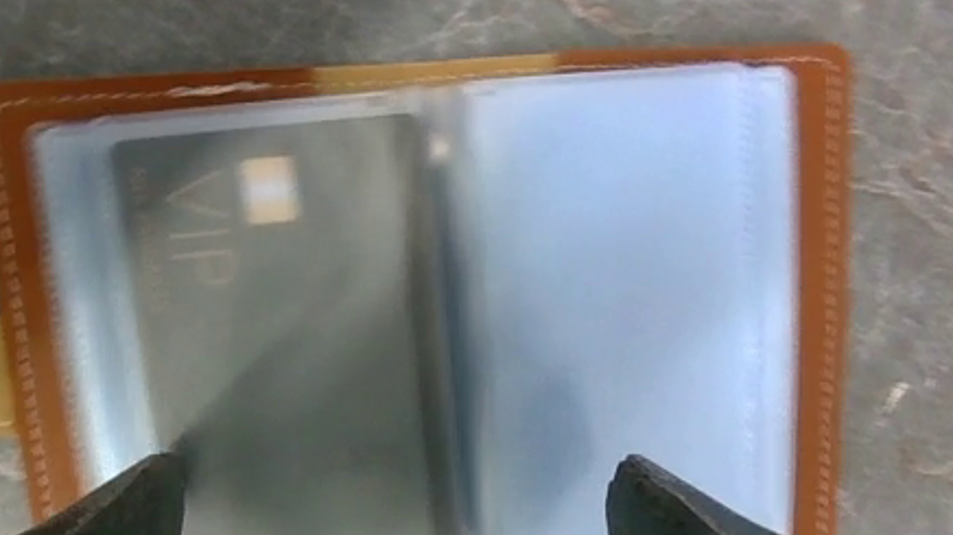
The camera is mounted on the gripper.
Operator: If the black VIP card located at (280, 241) were slid straight up to the top edge of the photo, would it still be in the left half?
Robot: yes
Operator: If someone blew on the black VIP card located at (280, 241) from the side facing away from the middle of the photo, which way would it drift in the image, right or left?
Robot: right
